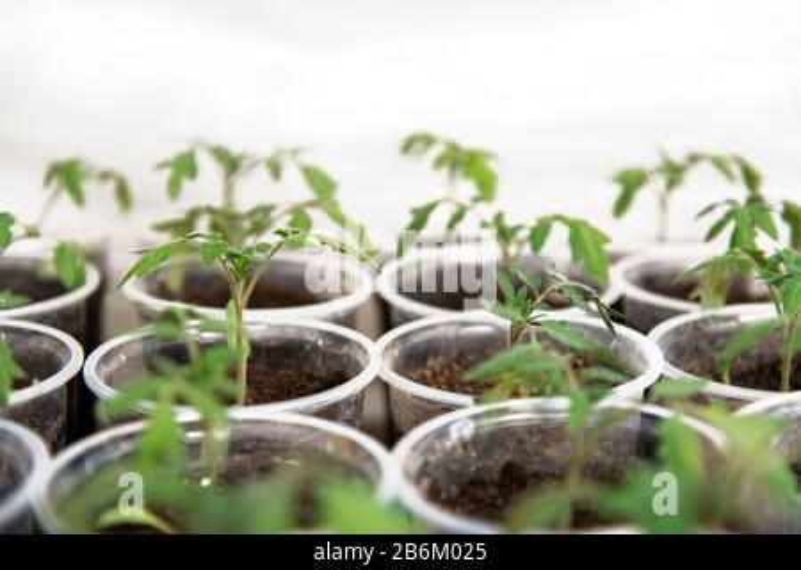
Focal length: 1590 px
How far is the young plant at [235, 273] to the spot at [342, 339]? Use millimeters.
67 millimeters
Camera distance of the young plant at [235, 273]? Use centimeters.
41.6 centimeters
